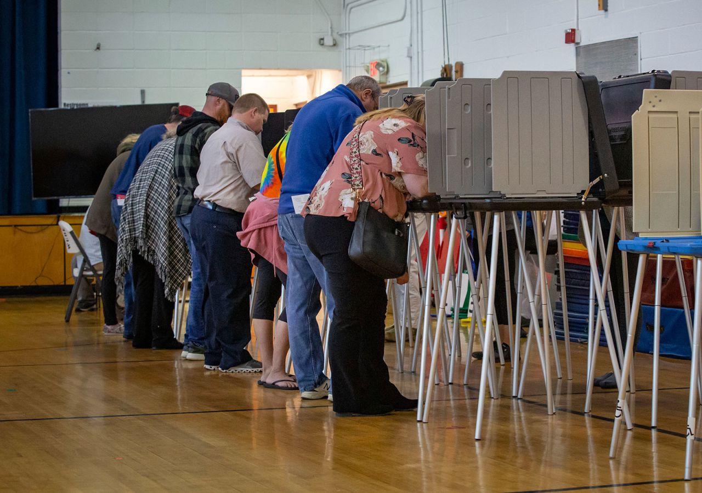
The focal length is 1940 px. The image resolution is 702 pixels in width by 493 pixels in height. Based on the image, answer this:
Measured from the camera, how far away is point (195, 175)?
9734 millimetres

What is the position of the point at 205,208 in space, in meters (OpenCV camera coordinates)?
(-0.67, -0.18, 9.03)

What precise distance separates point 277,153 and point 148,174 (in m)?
2.88

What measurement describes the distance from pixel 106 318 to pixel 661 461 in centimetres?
757

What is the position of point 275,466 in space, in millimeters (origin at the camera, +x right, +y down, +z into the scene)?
(-216, 624, 5512)

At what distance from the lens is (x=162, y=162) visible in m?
10.6

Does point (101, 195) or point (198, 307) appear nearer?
point (198, 307)

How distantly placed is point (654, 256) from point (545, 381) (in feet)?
11.4

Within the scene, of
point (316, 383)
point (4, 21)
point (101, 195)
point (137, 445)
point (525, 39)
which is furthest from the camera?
point (4, 21)

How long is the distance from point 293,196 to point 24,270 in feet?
35.2

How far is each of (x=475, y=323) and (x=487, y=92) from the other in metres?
2.33

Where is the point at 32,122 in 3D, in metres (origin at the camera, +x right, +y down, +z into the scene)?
(-2.79, -1.09, 17.02)

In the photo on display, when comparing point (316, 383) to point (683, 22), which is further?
point (683, 22)

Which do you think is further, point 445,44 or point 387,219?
point 445,44

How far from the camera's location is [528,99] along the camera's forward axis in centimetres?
625

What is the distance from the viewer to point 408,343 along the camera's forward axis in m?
11.7

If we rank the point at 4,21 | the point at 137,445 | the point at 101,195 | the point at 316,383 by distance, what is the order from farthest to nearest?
the point at 4,21 → the point at 101,195 → the point at 316,383 → the point at 137,445

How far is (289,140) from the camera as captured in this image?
24.4 feet

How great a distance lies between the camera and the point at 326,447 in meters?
5.96

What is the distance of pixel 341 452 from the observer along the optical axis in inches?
230

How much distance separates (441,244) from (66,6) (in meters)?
6.52

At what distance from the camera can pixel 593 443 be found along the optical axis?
5969 millimetres

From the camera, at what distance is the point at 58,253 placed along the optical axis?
17.7 m
